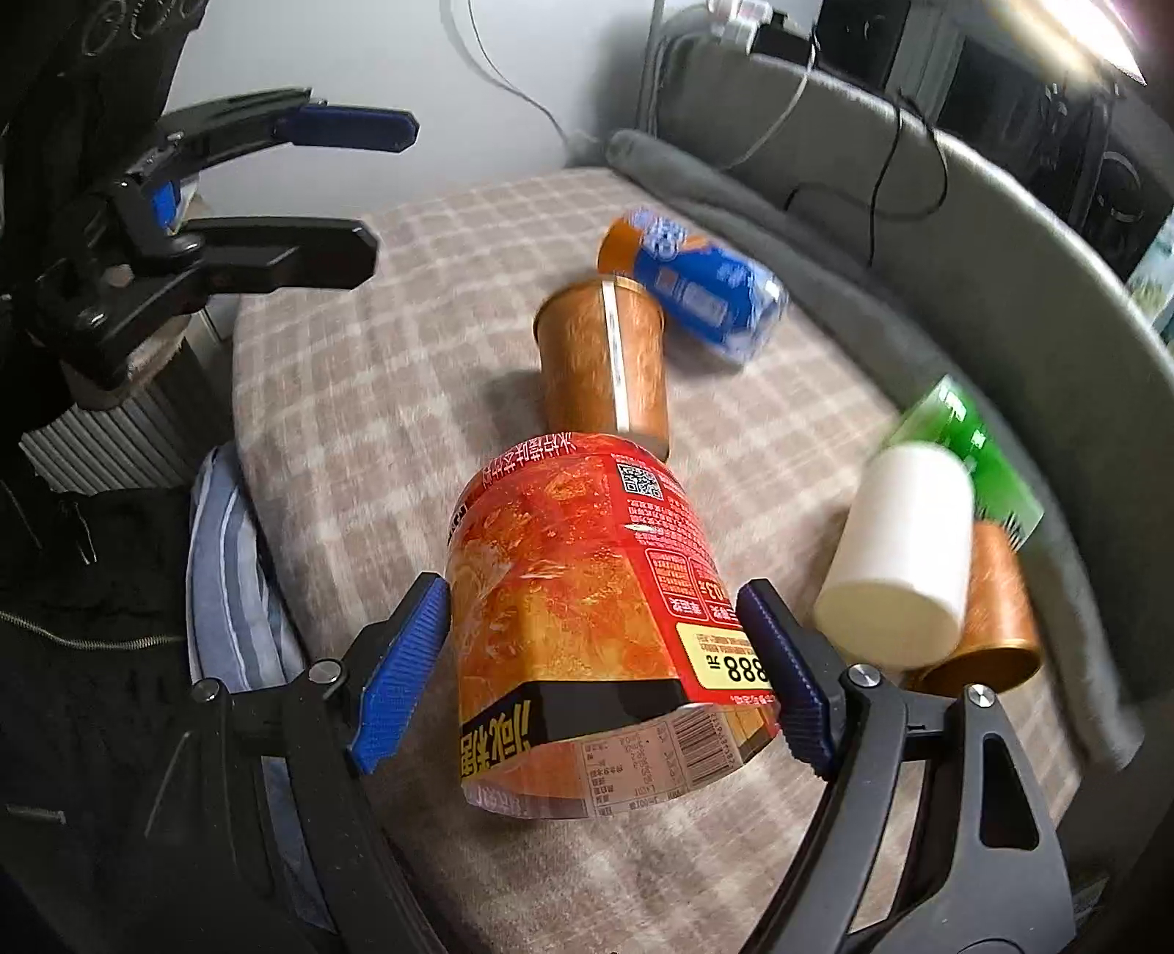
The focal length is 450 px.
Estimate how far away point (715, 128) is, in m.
0.39
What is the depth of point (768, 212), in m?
0.36
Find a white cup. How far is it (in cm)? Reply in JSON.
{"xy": [890, 604], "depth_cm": 14.9}
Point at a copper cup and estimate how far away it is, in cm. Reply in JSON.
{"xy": [601, 329], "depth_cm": 20.4}
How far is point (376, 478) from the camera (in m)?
0.22
